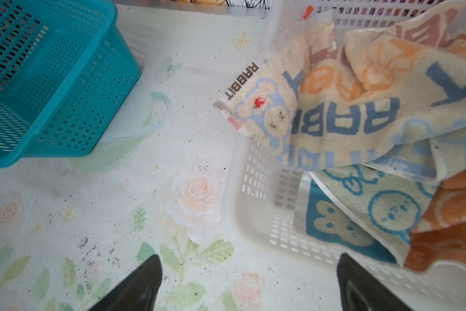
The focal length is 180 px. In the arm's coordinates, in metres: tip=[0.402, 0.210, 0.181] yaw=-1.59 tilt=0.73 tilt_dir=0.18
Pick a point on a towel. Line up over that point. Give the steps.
Towel: at (385, 202)
Spot straight below the gripper: (261, 240)
Error right in the image ≈ 0.135 m
Error up in the image ≈ 0.033 m
Image right, in the arm's axes = (cos(yaw), sin(yaw)) = (cos(-1.59), sin(-1.59)) = (-0.019, -1.000)
Image up, in the arm's axes = (-sin(yaw), cos(yaw)) = (1.000, -0.019)
Move = error right × image right + error up × image up = 0.135 × (-0.019, -1.000) + 0.033 × (1.000, -0.019) = (0.030, -0.136) m
Target = tip + move = (0.402, 0.210) + (0.030, -0.136) = (0.432, 0.074) m
Length of the move = √(0.030² + (-0.136)²) = 0.139 m
Lined up before the move (within 0.02 m)? 0.139 ≥ 0.02, so no
